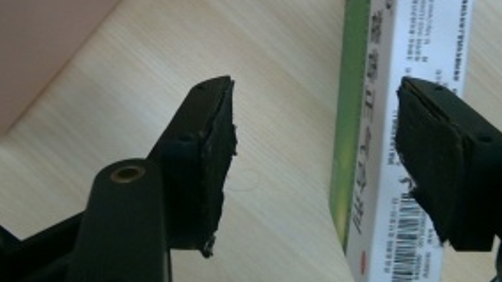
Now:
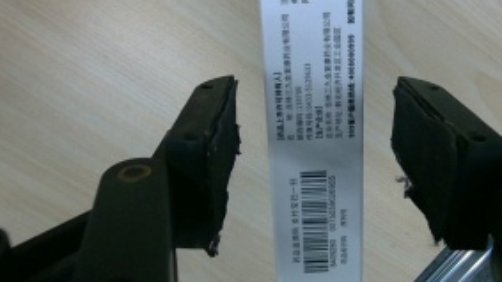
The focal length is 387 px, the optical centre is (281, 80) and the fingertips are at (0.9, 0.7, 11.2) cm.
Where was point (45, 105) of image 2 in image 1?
[137, 120]
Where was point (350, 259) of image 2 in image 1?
[431, 274]
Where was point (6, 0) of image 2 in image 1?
[127, 28]
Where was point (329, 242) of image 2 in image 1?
[415, 256]
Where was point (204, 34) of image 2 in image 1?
[288, 77]
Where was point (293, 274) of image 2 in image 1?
out of view
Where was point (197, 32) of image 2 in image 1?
[283, 74]
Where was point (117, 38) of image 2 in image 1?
[214, 70]
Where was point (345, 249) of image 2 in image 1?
[428, 264]
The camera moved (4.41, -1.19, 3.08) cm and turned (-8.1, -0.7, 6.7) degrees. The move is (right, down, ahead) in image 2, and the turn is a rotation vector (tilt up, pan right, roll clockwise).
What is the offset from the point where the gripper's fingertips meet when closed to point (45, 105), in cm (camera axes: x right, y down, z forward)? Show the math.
Match in image 1: (137, 120)
Lens distortion: small
With the camera's turn undone = (137, 120) rotated by (8.1, 0.7, -6.7) degrees = (146, 81)
Disparity in x = 146 - 45 = 101 px
Pixels from centre = 146 - 281 = -135 px
Depth = (focal length · move right - pixels from centre · move ahead) / disparity = (387 · 4.41 - (-135) · 3.08) / 101 = (1706.67 - (-415.8)) / 101 = 2122.47 / 101 = 21.0 cm
Right of the camera = (x - centre x) · depth / focal length = (45 - 281) · 21.0 / 387 = -12.8 cm
Down from the camera = (y - centre y) · depth / focal length = (105 - 80) · 21.0 / 387 = 1.4 cm
From the fingertips = (right, down, depth) - fingertips = (-12.8, 1.4, 21.0) - (0.9, 0.7, 11.2) = (-13.7, 0.7, 9.8) cm
Between the fingers? no
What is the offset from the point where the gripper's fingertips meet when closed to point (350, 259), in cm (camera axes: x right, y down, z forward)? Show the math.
Match in image 1: (431, 274)
Lens distortion: small
With the camera's turn undone = (431, 274) rotated by (8.1, 0.7, -6.7) degrees = (446, 193)
Disparity in x = 446 - 350 = 96 px
Pixels from centre = 446 - 281 = 165 px
Depth = (focal length · move right - pixels from centre · move ahead) / disparity = (387 · 4.41 - 165 · 3.08) / 96 = (1706.67 - 508.2) / 96 = 1198.47 / 96 = 12.5 cm
Right of the camera = (x - centre x) · depth / focal length = (350 - 281) · 12.5 / 387 = 2.2 cm
Down from the camera = (y - centre y) · depth / focal length = (259 - 80) · 12.5 / 387 = 5.8 cm
From the fingertips = (right, down, depth) - fingertips = (2.2, 5.8, 12.5) - (0.9, 0.7, 11.2) = (1.3, 5.1, 1.3) cm
Between the fingers? no
